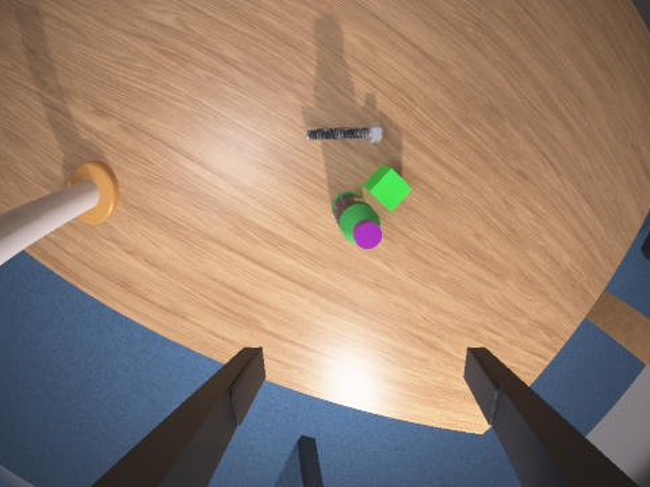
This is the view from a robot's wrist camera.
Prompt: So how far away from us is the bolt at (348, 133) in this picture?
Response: ~40.7 cm

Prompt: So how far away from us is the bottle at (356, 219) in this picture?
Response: ~35.9 cm

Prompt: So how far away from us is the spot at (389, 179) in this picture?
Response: ~41.0 cm

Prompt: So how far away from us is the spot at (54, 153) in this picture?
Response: ~37.4 cm

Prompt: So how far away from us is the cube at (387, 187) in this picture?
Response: ~41.4 cm

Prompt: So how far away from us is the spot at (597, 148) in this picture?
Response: ~46.8 cm

